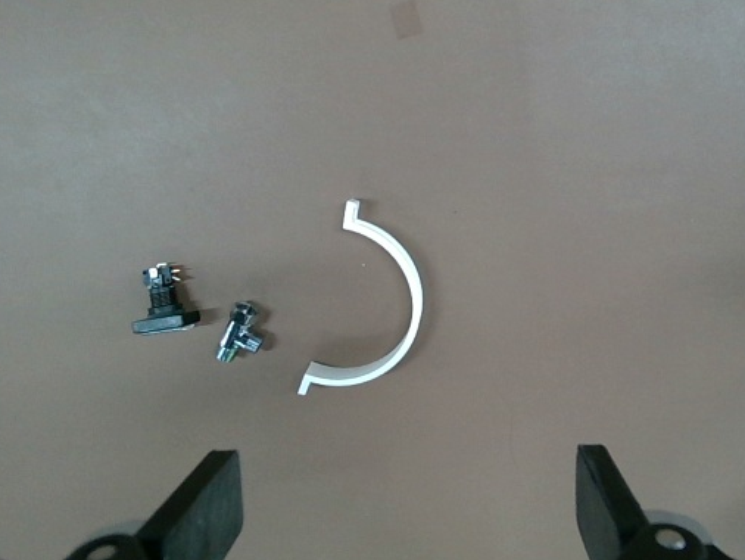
[request] How far forward of the tool tip is the white curved strip, along the tool axis? I need it in cm. No need to be exact. Leave out the unit.
[reply] 37
[request] What left-right shift would put the TCP in line with the white curved strip? I need it in cm. No need to be exact. Leave out the unit. Count right as positive.
[reply] -11
